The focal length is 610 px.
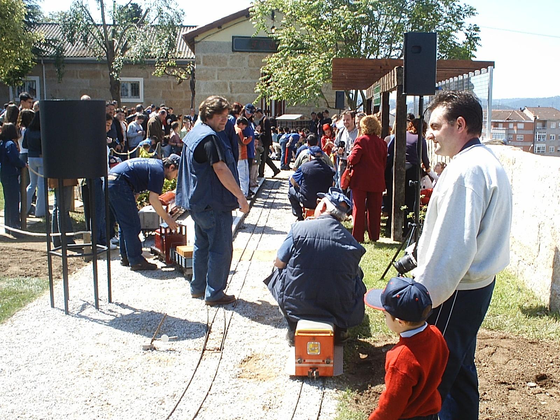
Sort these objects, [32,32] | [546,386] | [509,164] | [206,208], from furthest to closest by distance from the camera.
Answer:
[32,32] → [509,164] → [206,208] → [546,386]

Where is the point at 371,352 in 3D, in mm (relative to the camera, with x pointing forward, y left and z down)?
(5008, -756, 1173)

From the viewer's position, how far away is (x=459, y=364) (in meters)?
3.08

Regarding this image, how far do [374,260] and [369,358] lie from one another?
119 inches

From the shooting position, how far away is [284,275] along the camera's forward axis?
16.8ft

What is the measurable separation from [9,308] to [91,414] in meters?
2.49

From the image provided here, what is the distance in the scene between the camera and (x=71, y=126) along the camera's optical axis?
553cm

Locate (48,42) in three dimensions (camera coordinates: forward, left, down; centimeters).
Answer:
(3136, 1191, -864)

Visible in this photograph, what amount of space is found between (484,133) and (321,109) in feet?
62.4

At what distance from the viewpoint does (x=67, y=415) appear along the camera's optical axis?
12.9 ft

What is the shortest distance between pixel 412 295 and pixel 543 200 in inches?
149

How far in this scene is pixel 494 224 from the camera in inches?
113

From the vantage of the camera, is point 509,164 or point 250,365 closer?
point 250,365

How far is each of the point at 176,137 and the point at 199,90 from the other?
1401 cm

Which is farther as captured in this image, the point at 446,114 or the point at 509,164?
the point at 509,164

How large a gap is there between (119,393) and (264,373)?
3.49 ft

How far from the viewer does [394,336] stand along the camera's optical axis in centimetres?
535

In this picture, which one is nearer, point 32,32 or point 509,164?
point 509,164

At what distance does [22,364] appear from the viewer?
470cm

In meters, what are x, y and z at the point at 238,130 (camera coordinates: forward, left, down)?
(11.73, 0.81, -1.53)

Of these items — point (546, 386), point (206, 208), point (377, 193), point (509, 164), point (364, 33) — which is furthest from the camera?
point (364, 33)

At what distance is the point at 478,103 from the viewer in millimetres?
2988

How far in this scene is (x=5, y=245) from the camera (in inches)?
343
